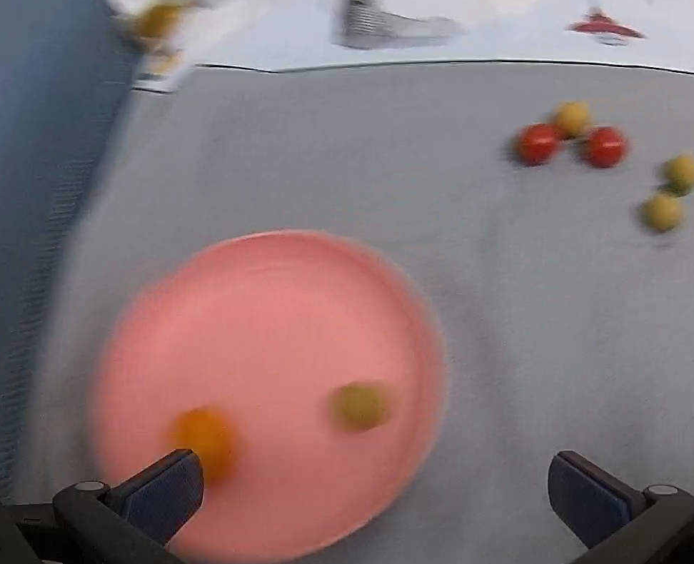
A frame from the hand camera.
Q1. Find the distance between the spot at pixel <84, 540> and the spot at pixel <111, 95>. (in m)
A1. It comes to 0.487 m.

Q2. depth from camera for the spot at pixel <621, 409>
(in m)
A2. Approximately 0.264 m.

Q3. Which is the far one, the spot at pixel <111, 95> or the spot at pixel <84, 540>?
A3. The spot at pixel <111, 95>, by depth.

